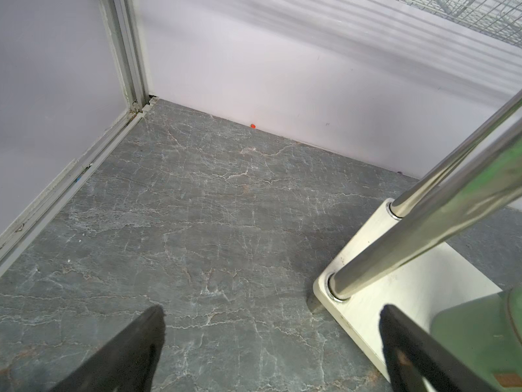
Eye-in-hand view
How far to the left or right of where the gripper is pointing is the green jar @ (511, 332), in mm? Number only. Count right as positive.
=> 183
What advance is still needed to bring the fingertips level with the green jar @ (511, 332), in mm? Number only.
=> 39
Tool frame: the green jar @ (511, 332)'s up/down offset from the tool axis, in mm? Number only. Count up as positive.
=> -73
